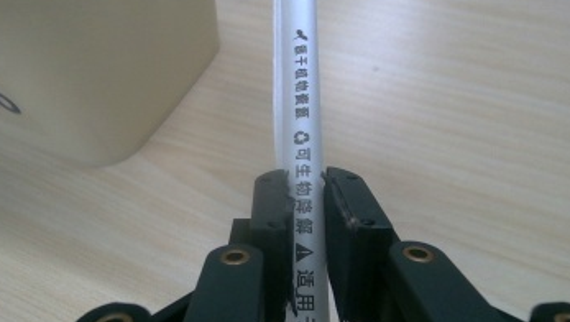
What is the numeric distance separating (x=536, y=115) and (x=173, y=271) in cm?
23.0

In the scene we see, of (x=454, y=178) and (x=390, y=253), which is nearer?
(x=390, y=253)

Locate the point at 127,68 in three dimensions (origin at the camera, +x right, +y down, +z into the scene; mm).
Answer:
(-78, -46, 175)

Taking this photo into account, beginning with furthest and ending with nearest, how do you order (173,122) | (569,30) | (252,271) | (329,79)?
(569,30)
(329,79)
(173,122)
(252,271)

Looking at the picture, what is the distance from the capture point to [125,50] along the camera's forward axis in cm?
17.0

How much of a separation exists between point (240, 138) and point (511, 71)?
0.191 metres

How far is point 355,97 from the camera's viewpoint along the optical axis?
0.763 ft

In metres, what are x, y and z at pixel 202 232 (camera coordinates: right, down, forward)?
(-0.041, 0.036, 0.176)

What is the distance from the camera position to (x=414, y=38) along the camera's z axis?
0.271 meters

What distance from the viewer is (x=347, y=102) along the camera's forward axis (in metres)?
0.230

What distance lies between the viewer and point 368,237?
0.075 metres

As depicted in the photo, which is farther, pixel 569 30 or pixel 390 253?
pixel 569 30

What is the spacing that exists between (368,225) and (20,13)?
0.137m

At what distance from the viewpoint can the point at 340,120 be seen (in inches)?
8.70

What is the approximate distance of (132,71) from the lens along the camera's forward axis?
0.179 m

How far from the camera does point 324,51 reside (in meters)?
0.261

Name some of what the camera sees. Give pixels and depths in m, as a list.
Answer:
- white wrapped stick (301, 99): 0.114 m
- cream bin (79, 66): 0.152 m

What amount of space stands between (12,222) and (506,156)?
0.889ft
